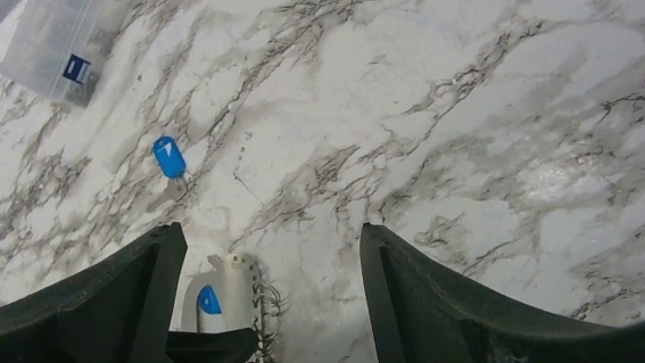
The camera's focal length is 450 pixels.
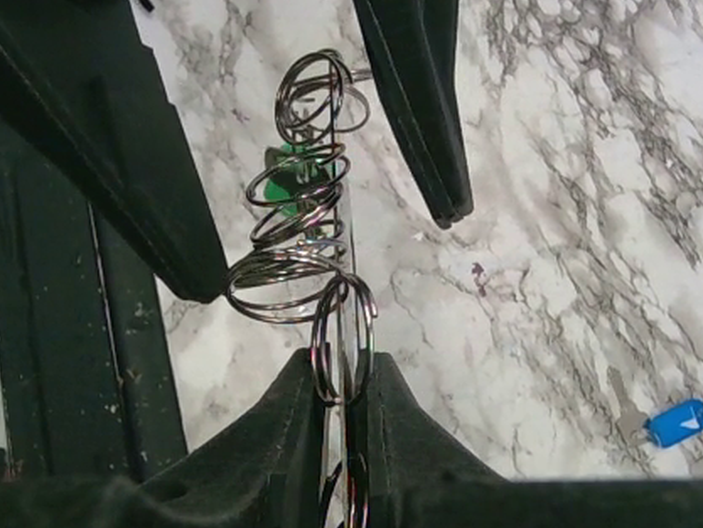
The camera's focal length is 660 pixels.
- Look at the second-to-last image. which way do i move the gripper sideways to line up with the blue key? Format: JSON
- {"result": "left"}
